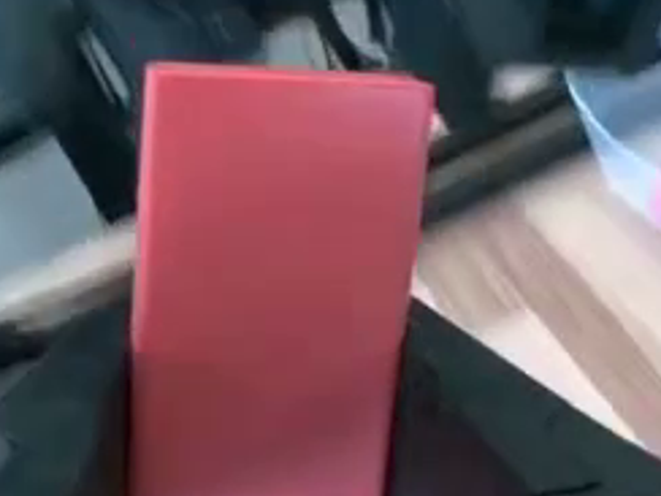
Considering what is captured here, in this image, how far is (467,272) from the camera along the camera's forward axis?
1.953 ft

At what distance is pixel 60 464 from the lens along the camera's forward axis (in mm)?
67

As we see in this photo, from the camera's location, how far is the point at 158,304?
0.297 ft

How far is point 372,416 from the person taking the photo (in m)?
0.094

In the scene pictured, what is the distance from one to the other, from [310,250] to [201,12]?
10.9 cm

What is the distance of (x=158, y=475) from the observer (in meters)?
0.096

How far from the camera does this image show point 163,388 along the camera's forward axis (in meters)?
0.093

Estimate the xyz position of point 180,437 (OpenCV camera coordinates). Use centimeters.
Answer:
(-1.6, 2.0, 9.5)

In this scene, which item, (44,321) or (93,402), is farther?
(44,321)

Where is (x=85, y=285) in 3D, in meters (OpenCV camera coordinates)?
(-0.203, 0.032, 0.708)

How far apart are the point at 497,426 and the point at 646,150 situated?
0.580 metres

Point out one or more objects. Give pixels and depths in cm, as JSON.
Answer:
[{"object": "red block", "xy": [272, 332], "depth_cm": 9.4}]

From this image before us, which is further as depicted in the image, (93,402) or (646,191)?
(646,191)

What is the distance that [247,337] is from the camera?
94 mm

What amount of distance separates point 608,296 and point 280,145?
1.589 feet

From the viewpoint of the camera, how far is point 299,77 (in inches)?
3.52

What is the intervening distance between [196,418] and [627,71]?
5.44 inches
